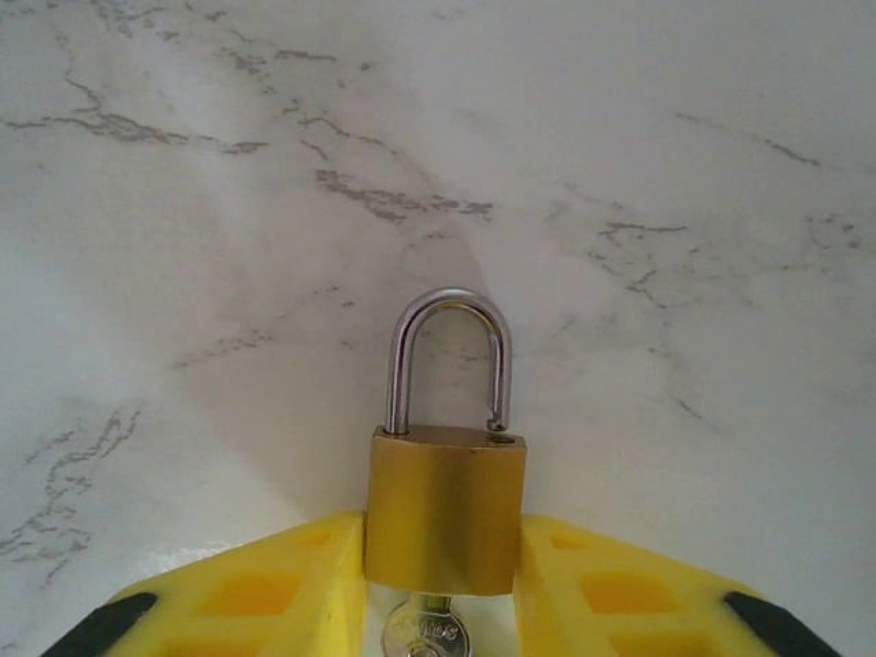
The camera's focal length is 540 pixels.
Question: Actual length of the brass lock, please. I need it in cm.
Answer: around 4.8 cm

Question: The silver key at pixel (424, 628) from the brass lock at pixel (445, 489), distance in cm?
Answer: around 2.8 cm

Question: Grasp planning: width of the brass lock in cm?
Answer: around 2.4 cm

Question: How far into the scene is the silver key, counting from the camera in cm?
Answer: around 9.1 cm

